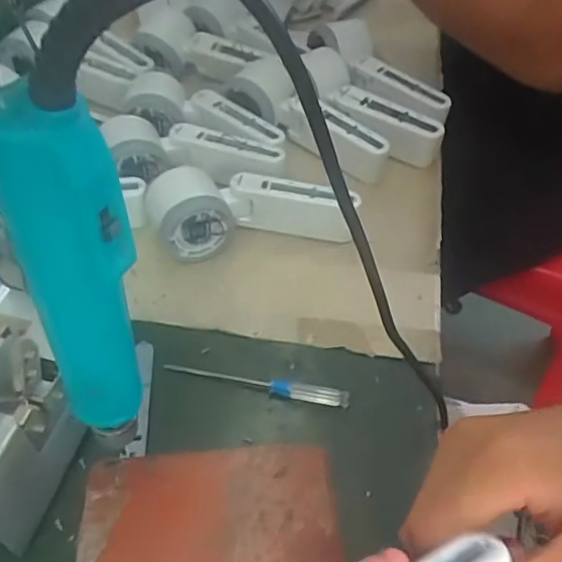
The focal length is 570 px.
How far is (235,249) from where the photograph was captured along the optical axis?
0.466 m

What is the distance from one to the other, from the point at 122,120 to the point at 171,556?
35.7 cm

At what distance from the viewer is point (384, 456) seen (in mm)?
351

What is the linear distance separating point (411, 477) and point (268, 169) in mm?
272

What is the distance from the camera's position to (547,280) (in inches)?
28.42

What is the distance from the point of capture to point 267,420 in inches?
14.62

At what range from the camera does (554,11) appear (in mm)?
433

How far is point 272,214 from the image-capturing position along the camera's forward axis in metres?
0.460

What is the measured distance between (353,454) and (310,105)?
24.2cm

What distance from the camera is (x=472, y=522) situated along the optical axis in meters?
0.224

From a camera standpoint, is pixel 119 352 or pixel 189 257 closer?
pixel 119 352

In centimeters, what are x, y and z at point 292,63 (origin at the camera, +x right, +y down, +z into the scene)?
(0.3, -6.2, 16.2)

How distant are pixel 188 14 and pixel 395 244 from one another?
0.349 m

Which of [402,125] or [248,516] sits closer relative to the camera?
[248,516]

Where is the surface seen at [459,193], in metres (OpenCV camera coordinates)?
(0.215, -0.105, 0.682)

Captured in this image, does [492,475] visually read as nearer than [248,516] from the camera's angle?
Yes

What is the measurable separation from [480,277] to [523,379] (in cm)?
56.8

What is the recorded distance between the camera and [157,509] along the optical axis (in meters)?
0.292

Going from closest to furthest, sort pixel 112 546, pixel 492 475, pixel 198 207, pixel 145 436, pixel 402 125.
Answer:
pixel 492 475 → pixel 112 546 → pixel 145 436 → pixel 198 207 → pixel 402 125

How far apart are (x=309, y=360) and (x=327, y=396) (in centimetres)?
3.4

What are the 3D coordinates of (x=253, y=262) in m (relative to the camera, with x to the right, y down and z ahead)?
(-0.022, -0.015, 0.461)

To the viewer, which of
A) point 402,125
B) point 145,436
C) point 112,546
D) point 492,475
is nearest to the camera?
point 492,475

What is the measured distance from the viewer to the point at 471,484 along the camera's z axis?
0.226 meters
